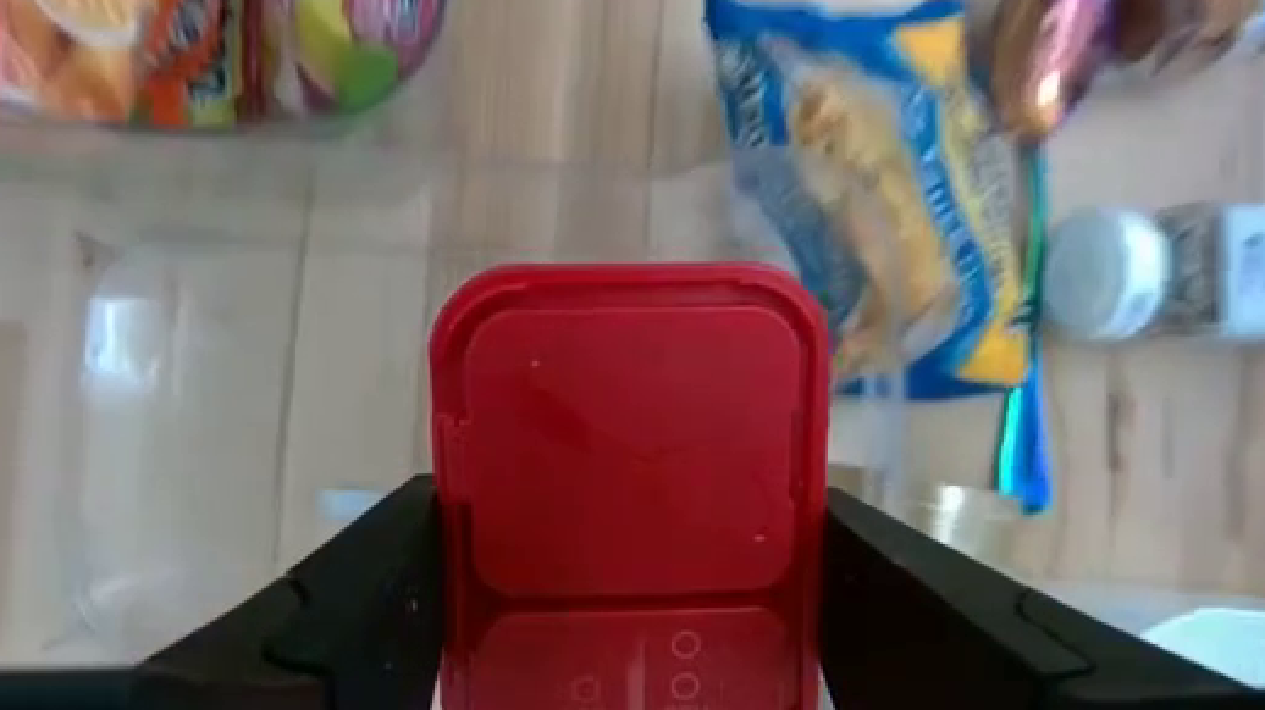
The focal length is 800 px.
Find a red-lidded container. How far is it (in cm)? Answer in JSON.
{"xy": [626, 525], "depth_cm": 9.1}
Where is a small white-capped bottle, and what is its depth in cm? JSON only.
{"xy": [1175, 274], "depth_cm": 25.2}
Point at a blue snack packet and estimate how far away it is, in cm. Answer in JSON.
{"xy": [902, 184], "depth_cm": 23.0}
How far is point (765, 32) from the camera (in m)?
0.24
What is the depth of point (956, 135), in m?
0.25
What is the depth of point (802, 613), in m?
0.09
